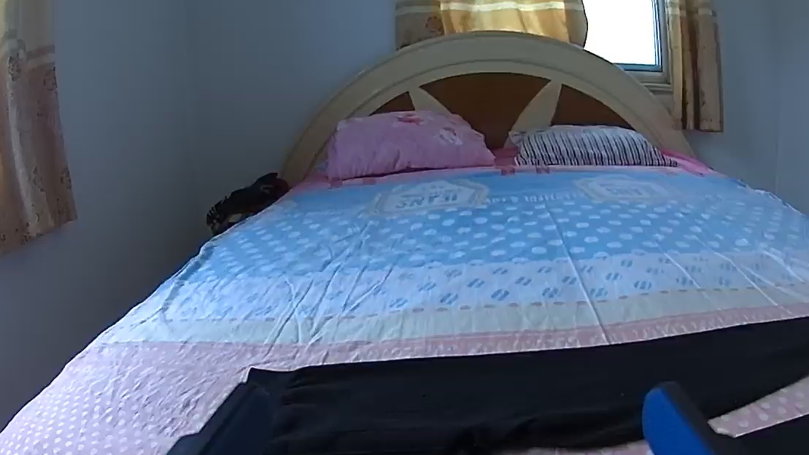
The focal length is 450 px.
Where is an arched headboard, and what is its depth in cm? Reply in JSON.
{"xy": [490, 55], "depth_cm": 178.5}
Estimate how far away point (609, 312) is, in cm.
56.3
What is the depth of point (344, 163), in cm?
153.2
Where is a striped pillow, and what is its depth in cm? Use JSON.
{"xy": [584, 146], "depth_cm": 162.4}
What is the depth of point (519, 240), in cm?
84.8
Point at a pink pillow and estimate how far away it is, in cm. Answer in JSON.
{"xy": [405, 146], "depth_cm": 151.4}
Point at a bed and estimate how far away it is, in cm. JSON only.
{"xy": [469, 243], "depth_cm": 86.0}
